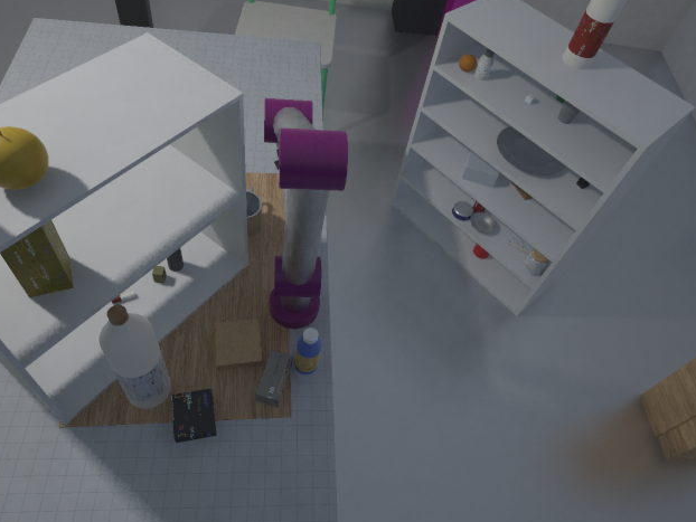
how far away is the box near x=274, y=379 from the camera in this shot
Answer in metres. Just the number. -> 1.12
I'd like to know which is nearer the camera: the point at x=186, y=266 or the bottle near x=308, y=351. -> bottle near x=308, y=351
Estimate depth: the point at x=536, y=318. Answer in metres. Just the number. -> 2.28
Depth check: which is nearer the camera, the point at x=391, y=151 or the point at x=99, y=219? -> point at x=99, y=219
